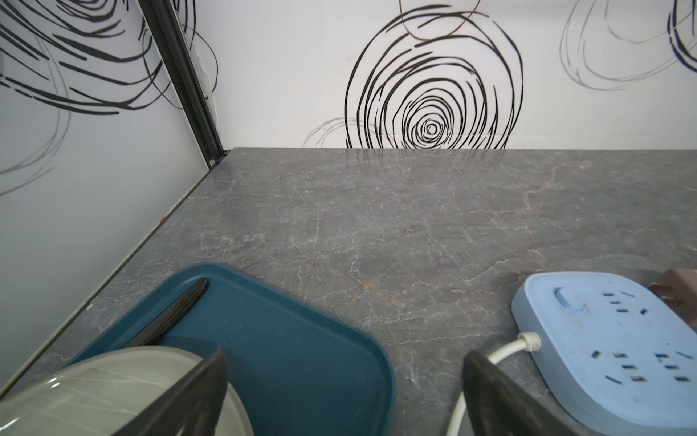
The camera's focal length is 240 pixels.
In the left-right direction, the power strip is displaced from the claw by 17.0 cm right.
